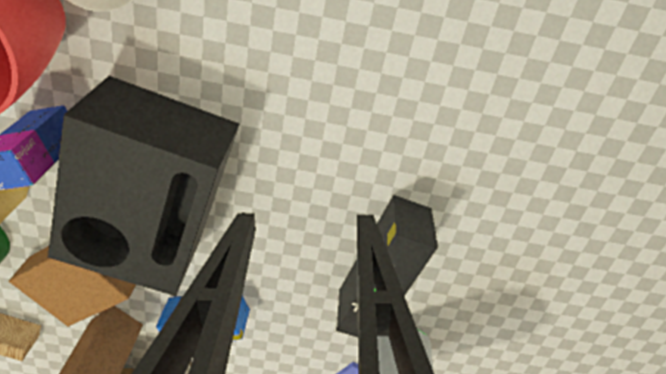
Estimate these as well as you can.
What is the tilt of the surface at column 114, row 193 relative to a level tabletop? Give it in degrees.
About 0 degrees
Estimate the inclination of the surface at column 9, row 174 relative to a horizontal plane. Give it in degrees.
About 0 degrees
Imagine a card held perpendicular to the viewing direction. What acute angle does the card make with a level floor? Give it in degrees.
About 37 degrees
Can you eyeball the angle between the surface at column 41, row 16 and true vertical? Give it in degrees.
About 12 degrees
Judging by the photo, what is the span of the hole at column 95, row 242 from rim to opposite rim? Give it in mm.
About 39 millimeters
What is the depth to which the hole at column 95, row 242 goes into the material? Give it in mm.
About 25 millimeters
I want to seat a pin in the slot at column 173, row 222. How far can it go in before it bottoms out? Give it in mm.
About 26 millimeters
